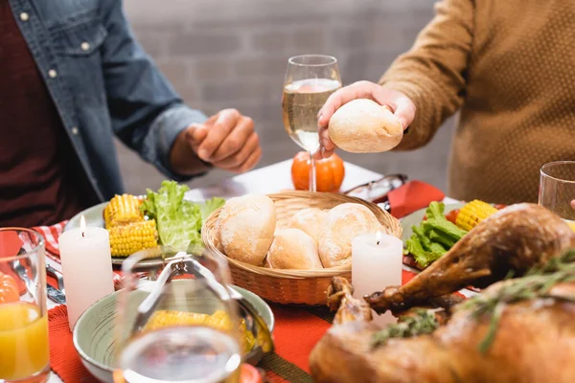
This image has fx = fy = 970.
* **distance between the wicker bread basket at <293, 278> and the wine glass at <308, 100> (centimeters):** 39.8
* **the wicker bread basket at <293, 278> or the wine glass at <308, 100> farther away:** wine glass
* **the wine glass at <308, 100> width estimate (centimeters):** 6.5
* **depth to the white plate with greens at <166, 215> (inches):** 55.2
